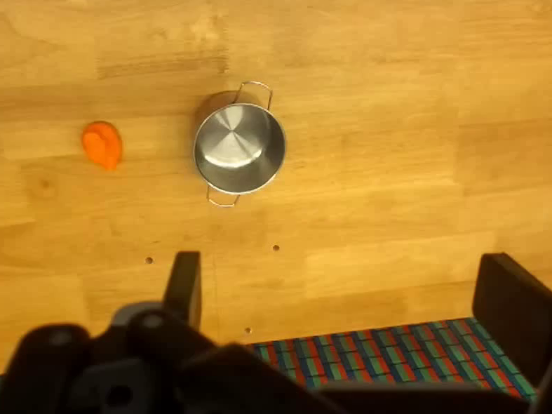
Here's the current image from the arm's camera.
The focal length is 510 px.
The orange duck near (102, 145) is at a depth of 0.512 metres.
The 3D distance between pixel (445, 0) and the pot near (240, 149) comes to 0.268 metres.
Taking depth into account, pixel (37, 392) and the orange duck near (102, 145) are 0.455 metres apart.
